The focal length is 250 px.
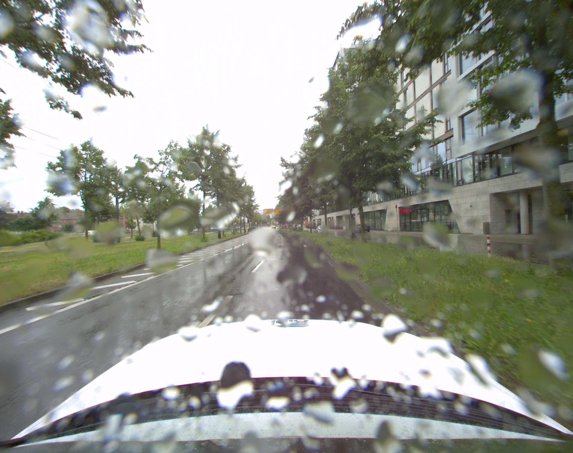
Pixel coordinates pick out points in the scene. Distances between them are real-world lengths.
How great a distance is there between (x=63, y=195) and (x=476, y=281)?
29393mm

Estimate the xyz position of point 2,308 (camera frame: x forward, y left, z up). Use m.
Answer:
(4.69, 5.35, -1.53)

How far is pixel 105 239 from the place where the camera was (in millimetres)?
42971

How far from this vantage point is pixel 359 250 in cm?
1084

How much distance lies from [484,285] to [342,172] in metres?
12.2

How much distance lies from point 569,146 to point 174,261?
2450cm

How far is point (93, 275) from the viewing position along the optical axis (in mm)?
7533

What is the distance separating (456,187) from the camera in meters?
24.9

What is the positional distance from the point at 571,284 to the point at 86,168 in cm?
2989

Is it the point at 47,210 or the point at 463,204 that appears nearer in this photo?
the point at 463,204

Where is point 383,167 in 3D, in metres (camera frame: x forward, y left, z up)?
(11.57, -4.49, 2.68)

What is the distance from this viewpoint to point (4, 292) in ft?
19.3

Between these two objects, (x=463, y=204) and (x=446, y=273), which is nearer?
(x=446, y=273)

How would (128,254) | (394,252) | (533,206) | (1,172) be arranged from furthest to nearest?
(533,206)
(1,172)
(128,254)
(394,252)

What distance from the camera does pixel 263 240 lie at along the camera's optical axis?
78.9 metres

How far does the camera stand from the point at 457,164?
24.8 meters

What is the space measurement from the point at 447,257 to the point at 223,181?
77.0 ft

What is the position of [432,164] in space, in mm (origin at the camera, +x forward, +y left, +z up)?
(28874, -16773, 6994)

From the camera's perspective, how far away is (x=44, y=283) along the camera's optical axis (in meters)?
6.79

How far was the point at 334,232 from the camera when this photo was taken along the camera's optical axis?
79.1ft

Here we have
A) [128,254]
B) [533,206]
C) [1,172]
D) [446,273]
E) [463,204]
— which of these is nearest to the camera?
[446,273]

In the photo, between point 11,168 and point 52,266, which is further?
point 11,168

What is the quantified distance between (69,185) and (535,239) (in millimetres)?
35860
